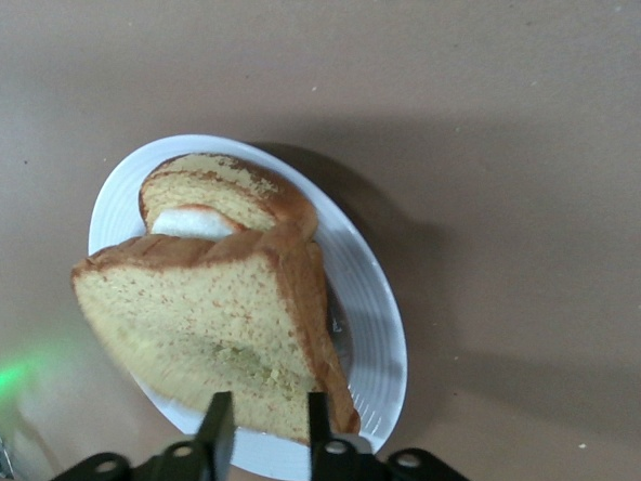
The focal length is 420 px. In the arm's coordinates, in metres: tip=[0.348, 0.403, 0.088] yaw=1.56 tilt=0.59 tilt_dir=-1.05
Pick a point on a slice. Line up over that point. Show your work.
Slice: at (201, 316)
Going straight down, the gripper lands at: (297, 381)
Error right in the picture ≈ -0.049 m
Error up in the picture ≈ 0.019 m
Picture right, in the arm's axes = (cos(yaw), sin(yaw)) = (cos(1.56), sin(1.56)) = (0.011, 1.000)
Picture up, in the arm's axes = (-sin(yaw), cos(yaw)) = (-1.000, 0.011)
Move = error right × picture right + error up × picture up = -0.049 × (0.011, 1.000) + 0.019 × (-1.000, 0.011) = (-0.020, -0.049) m
New position = tip + move = (0.348, 0.403) + (-0.020, -0.049) = (0.328, 0.354) m
Distance to move = √((-0.020)² + (-0.049)²) = 0.053 m
Already lined up (within 0.02 m)? 0.053 ≥ 0.02, so no
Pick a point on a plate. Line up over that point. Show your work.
Plate: at (365, 316)
Going straight down, the gripper lands at: (297, 381)
Error right in the picture ≈ 0.017 m
Error up in the picture ≈ 0.017 m
Picture right, in the arm's axes = (cos(yaw), sin(yaw)) = (cos(1.56), sin(1.56)) = (0.011, 1.000)
Picture up, in the arm's axes = (-sin(yaw), cos(yaw)) = (-1.000, 0.011)
Move = error right × picture right + error up × picture up = 0.017 × (0.011, 1.000) + 0.017 × (-1.000, 0.011) = (-0.017, 0.017) m
New position = tip + move = (0.348, 0.403) + (-0.017, 0.017) = (0.331, 0.420) m
Distance to move = √((-0.017)² + 0.017²) = 0.024 m
Already lined up (within 0.02 m)? 0.024 ≥ 0.02, so no
